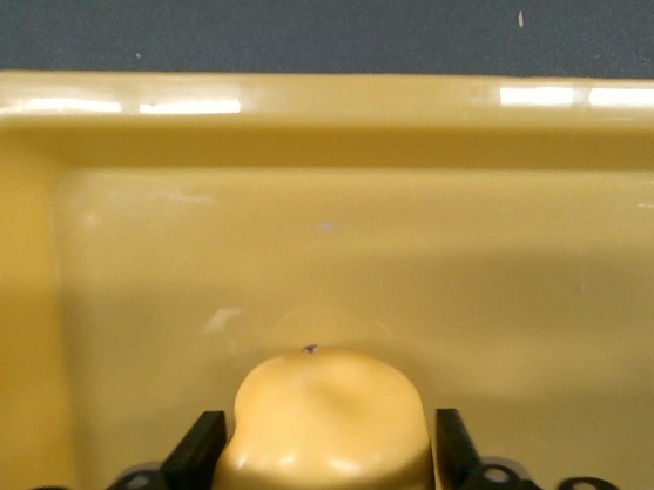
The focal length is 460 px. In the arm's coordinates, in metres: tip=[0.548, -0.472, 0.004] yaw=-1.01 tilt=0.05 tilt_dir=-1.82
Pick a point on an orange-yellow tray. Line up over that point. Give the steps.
Orange-yellow tray: at (335, 107)
Going straight down, the gripper lands at: (332, 447)
Error right in the picture ≈ 0.005 m
Error up in the picture ≈ 0.116 m
Picture right, in the arm's axes = (cos(yaw), sin(yaw)) = (cos(-1.01), sin(-1.01)) = (0.532, -0.847)
Picture up, in the arm's axes = (-sin(yaw), cos(yaw)) = (0.847, 0.532)
Move = error right · picture right + error up · picture up = 0.005 · (0.532, -0.847) + 0.116 · (0.847, 0.532) = (0.101, 0.057) m
Goal = tip + move = (0.548, -0.472) + (0.101, 0.057) = (0.649, -0.415) m
Length of the move = √(0.101² + 0.057²) = 0.116 m
Already lined up (within 0.02 m)? 0.116 ≥ 0.02, so no
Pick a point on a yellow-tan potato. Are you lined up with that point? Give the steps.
Yellow-tan potato: at (322, 435)
Going straight down, the gripper lands at: (332, 447)
Error right in the picture ≈ -0.001 m
Error up in the picture ≈ 0.025 m
Picture right, in the arm's axes = (cos(yaw), sin(yaw)) = (cos(-1.01), sin(-1.01)) = (0.532, -0.847)
Picture up, in the arm's axes = (-sin(yaw), cos(yaw)) = (0.847, 0.532)
Move = error right · picture right + error up · picture up = -0.001 · (0.532, -0.847) + 0.025 · (0.847, 0.532) = (0.021, 0.014) m
Goal = tip + move = (0.548, -0.472) + (0.021, 0.014) = (0.569, -0.458) m
Length of the move = √(0.021² + 0.014²) = 0.025 m
Lined up (within 0.02 m)? 0.025 ≥ 0.02, so no
